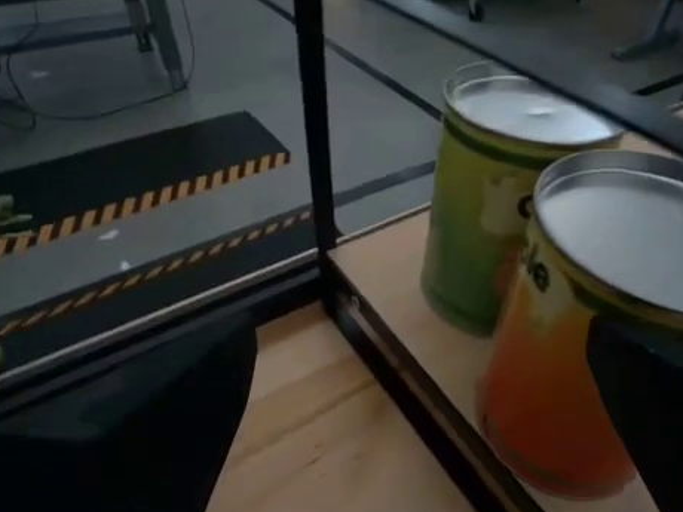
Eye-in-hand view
| the spot at pixel (184, 17) z-depth | 303 centimeters |
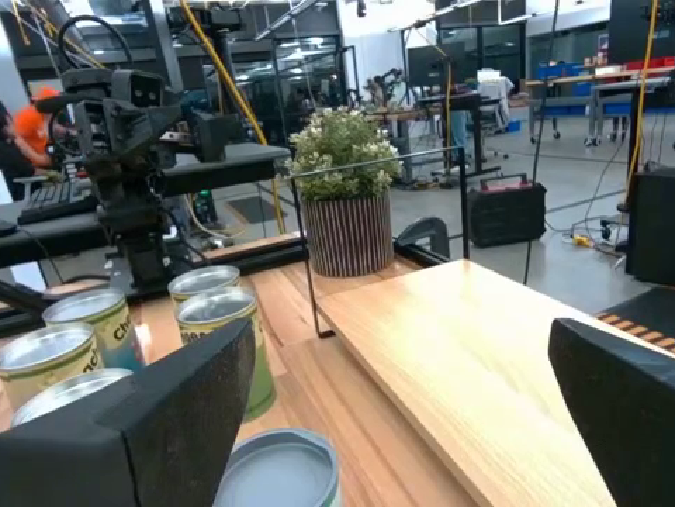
| the spot at pixel (28, 66) z-depth | 433 centimeters |
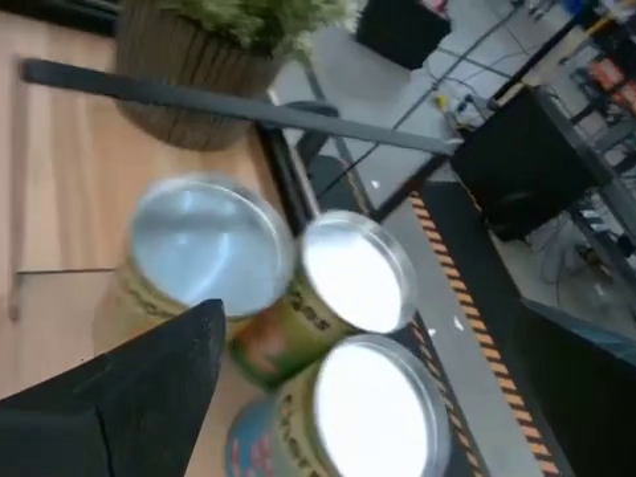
| the spot at pixel (39, 351) z-depth | 21 centimeters |
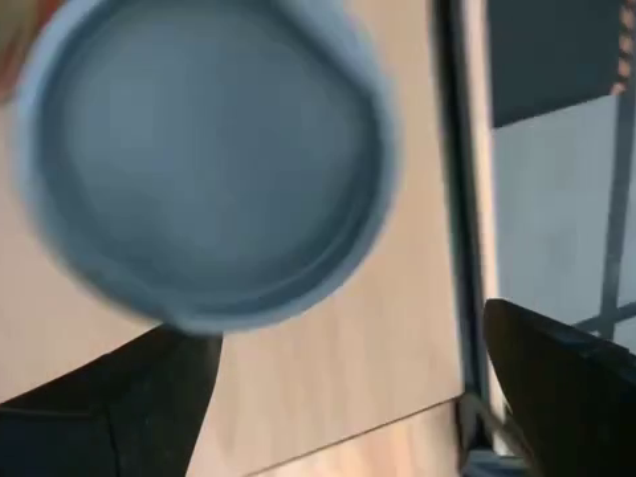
| the spot at pixel (433, 312) z-depth | 21 centimeters |
